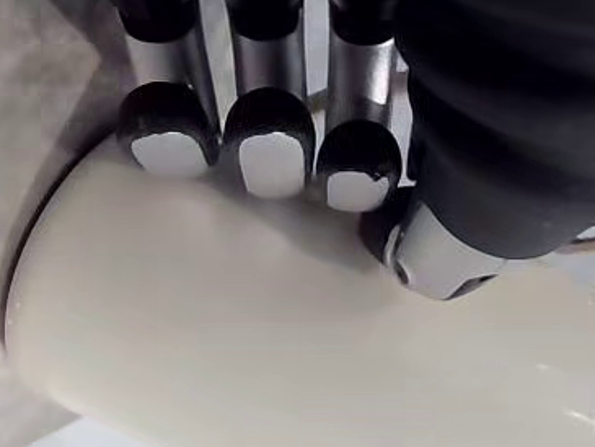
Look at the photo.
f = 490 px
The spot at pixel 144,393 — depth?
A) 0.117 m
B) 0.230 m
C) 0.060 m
A
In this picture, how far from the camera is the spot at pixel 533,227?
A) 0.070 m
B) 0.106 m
A
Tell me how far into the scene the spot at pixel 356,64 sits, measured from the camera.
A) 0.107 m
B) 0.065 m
A
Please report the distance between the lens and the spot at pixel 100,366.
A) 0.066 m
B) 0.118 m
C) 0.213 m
B
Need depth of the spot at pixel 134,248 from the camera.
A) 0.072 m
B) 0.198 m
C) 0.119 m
C
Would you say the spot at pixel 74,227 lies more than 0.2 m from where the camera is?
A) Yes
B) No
B
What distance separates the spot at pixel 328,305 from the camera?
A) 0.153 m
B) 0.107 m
B
